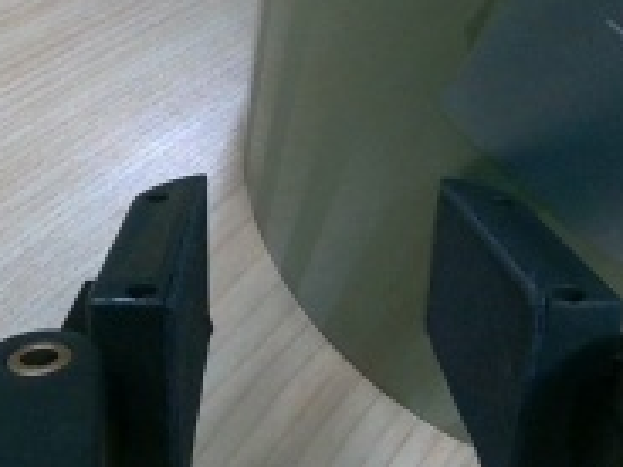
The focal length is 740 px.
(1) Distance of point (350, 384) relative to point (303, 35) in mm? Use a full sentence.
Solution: The real-world distance between point (303, 35) and point (350, 384) is approximately 82 mm.
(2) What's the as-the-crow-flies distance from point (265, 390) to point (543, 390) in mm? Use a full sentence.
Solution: The estimated distance from point (543, 390) to point (265, 390) is 88 mm.
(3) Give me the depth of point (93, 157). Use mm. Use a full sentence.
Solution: From where the picture was taken, point (93, 157) is about 176 mm away.
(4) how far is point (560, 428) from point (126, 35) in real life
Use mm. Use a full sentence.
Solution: Point (126, 35) and point (560, 428) sit about 162 mm from each other.
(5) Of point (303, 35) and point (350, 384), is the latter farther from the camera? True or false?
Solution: True
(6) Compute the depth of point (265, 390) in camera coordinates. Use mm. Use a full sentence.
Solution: Seen from the camera, point (265, 390) lies at a depth of 157 mm.
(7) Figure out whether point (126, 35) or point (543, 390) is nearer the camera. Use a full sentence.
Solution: Weighing point (543, 390) against point (126, 35) for camera distance, the nearer is point (543, 390).
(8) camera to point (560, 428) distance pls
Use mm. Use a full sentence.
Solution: Point (560, 428) lies at roughly 80 mm from the camera.
